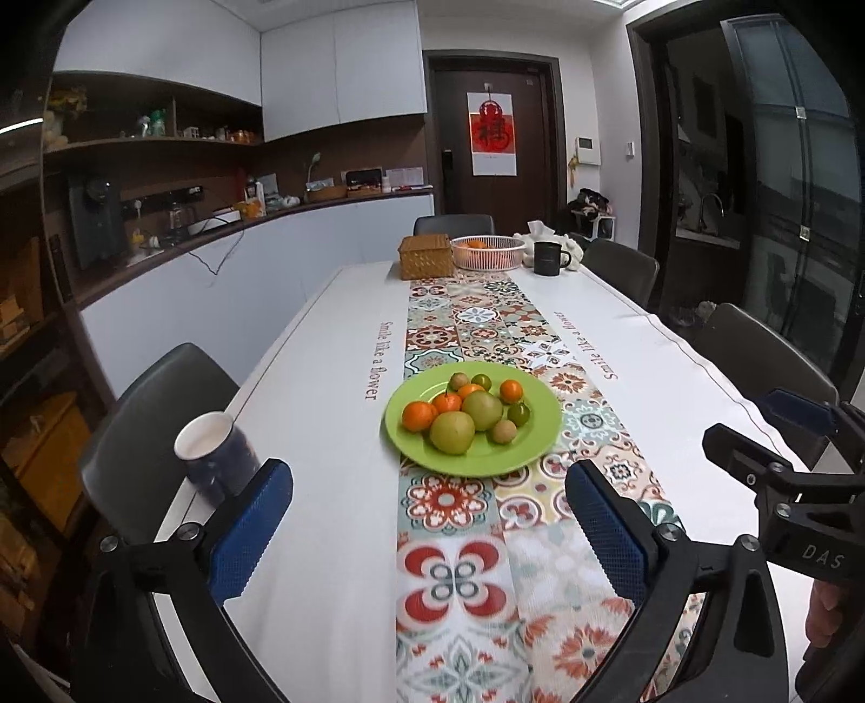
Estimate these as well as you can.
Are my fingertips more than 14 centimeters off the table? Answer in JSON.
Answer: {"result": true}
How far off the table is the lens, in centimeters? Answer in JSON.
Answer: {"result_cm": 28.6}
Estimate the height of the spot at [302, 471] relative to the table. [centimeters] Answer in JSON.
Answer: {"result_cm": 0.0}
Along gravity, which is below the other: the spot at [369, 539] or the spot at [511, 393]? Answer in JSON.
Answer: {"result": "spot at [369, 539]"}
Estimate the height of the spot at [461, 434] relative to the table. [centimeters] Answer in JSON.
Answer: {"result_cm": 4.1}
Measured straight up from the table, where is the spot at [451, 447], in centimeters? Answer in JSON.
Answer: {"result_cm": 2.9}
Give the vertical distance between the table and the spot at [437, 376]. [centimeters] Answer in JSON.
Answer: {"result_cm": 1.8}
